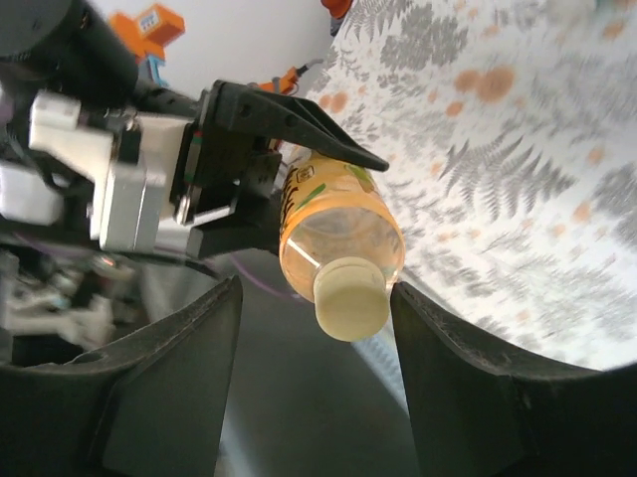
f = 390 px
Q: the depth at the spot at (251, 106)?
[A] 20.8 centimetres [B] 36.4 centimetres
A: [A]
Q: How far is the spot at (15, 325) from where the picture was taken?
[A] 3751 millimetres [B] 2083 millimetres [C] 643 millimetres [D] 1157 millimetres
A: [D]
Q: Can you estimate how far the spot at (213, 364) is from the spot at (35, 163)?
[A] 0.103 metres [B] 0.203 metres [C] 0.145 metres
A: [B]
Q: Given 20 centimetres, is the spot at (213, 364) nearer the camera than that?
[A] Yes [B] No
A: [A]
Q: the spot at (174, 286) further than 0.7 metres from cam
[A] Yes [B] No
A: [A]
